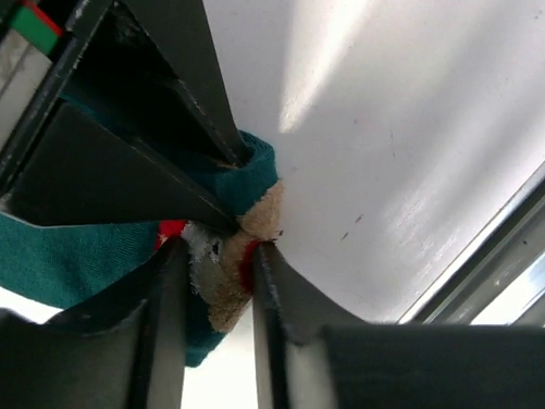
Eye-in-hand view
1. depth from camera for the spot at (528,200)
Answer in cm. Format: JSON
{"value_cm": 13.6}
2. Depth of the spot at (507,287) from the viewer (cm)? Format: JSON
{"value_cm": 14.4}
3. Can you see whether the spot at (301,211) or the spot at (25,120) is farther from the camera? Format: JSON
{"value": "spot at (301,211)"}
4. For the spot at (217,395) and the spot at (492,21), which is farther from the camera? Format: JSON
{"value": "spot at (217,395)"}
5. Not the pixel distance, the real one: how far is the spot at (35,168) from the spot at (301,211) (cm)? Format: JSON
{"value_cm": 9.7}
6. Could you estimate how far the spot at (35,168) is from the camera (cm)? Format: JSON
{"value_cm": 6.5}
